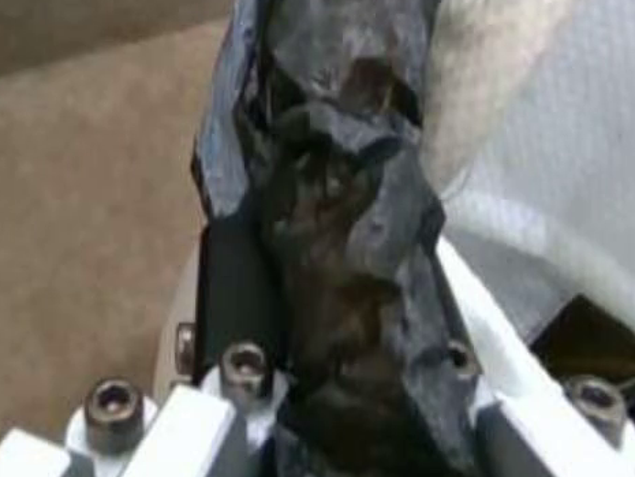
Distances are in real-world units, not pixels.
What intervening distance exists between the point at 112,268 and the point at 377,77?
384 mm

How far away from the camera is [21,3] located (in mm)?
496

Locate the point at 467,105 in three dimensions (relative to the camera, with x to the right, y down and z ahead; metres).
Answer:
(0.029, -0.020, 0.135)

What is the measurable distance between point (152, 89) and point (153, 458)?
0.464 meters

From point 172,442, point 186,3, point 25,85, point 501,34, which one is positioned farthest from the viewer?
point 186,3

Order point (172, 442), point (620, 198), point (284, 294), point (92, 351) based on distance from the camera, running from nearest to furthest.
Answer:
point (172, 442) < point (284, 294) < point (620, 198) < point (92, 351)

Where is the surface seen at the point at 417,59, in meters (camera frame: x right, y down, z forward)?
(0.015, -0.021, 0.106)

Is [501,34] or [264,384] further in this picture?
[501,34]

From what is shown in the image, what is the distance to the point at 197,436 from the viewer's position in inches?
3.19

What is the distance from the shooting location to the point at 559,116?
0.620 feet

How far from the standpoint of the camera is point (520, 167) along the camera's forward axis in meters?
0.202

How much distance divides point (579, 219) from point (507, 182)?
2.1 centimetres

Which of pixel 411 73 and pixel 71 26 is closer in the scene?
pixel 411 73

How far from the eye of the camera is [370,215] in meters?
0.096

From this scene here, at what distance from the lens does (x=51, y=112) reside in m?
0.475

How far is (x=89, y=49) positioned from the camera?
0.506 metres

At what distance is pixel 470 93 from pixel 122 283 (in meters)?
0.362

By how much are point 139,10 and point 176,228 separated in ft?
0.504

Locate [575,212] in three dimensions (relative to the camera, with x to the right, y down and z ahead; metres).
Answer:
(0.073, -0.006, 0.199)

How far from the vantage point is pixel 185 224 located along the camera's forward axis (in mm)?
486

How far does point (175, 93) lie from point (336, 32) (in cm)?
44.0

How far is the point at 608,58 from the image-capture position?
17.5 cm

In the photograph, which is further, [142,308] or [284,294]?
[142,308]
